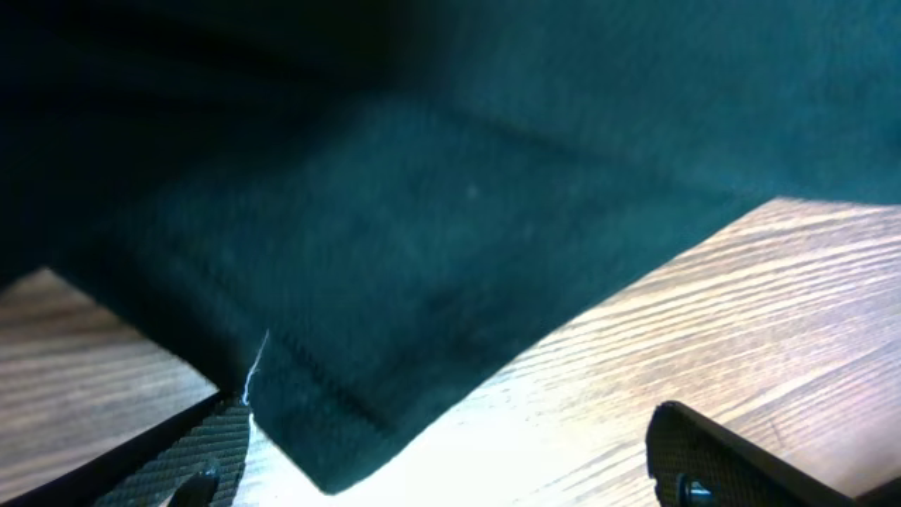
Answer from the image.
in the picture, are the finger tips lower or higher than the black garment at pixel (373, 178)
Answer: lower
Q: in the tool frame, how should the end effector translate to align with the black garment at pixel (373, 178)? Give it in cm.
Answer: left by 1.5 centimeters / up by 4.4 centimeters
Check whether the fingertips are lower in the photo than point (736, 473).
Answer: no
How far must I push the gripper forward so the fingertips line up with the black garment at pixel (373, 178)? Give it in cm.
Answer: approx. 2.2 centimeters
